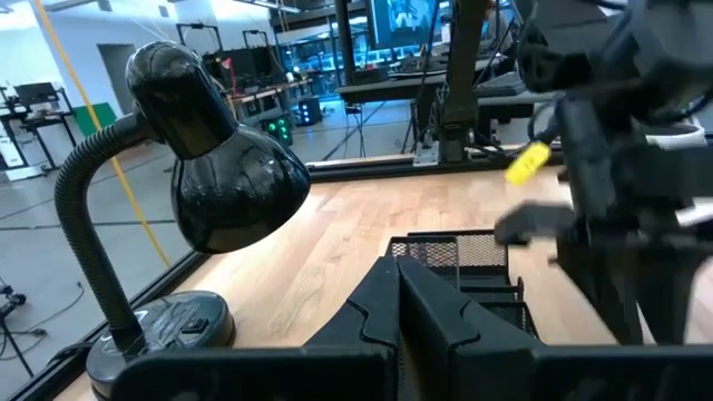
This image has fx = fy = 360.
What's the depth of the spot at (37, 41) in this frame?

About 4.828 metres.

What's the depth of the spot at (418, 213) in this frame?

About 0.568 metres.

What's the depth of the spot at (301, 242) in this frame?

About 0.538 metres.

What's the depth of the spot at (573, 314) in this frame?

About 0.321 metres.

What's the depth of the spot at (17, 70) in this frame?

About 4.753 metres.

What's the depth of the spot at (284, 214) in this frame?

About 0.306 metres.

